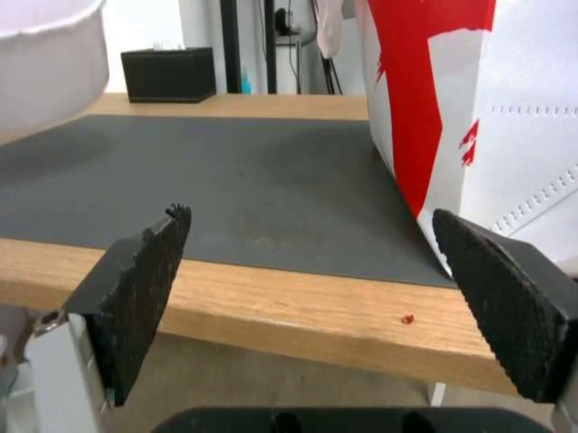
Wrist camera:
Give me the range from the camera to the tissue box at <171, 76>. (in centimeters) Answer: It's about 75.2 centimeters away.
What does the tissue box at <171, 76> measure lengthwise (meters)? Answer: 0.232 meters or so.
